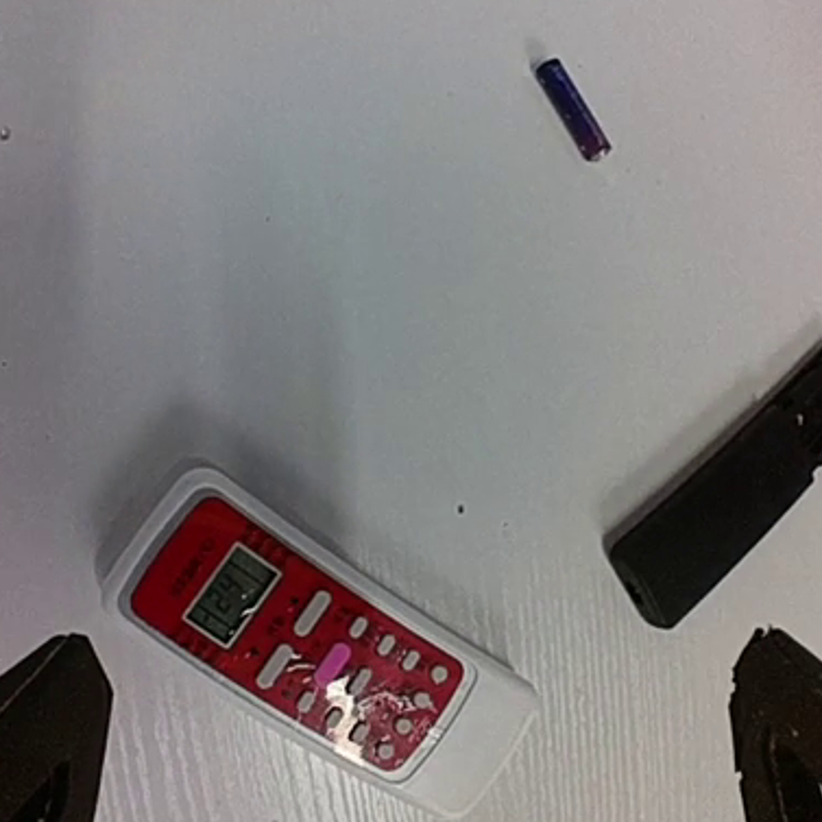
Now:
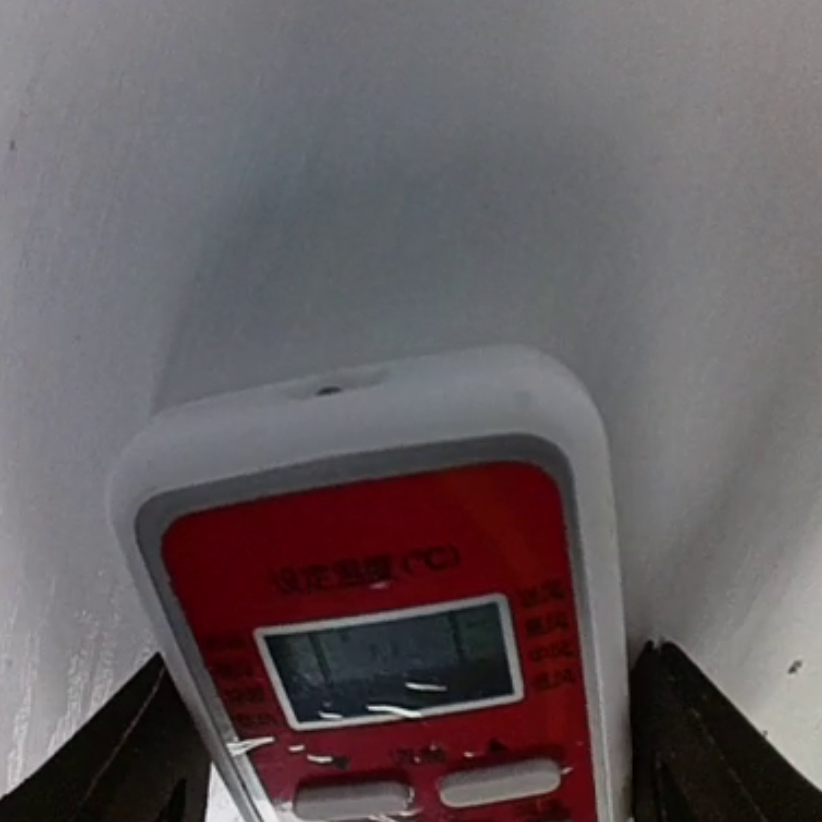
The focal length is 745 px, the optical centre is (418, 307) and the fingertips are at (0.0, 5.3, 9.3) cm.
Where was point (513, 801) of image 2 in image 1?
[323, 617]
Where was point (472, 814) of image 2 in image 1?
[318, 636]
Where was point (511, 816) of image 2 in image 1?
[335, 626]
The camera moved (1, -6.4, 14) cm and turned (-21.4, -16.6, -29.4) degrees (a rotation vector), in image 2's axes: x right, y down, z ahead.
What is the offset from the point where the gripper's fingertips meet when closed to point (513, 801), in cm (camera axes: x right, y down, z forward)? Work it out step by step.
Same point in image 1: (323, 617)
Lens distortion: too large to triangulate
Depth by eye ~ 7.8 cm
Right of the camera ~ 1.2 cm
Down from the camera ~ 6.1 cm
Offset = (right, down, depth) - fingertips = (1.2, 6.1, 7.8) - (0.0, 5.3, 9.3) = (1.2, 0.8, -1.5) cm
Between the fingers? yes
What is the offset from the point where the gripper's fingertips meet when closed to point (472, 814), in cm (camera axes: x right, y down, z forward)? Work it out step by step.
Same point in image 1: (318, 636)
Lens distortion: too large to triangulate
Depth by eye ~ 7.8 cm
Right of the camera ~ 0.7 cm
Down from the camera ~ 6.3 cm
Offset = (right, down, depth) - fingertips = (0.7, 6.3, 7.8) - (0.0, 5.3, 9.3) = (0.7, 1.0, -1.5) cm
Between the fingers? yes
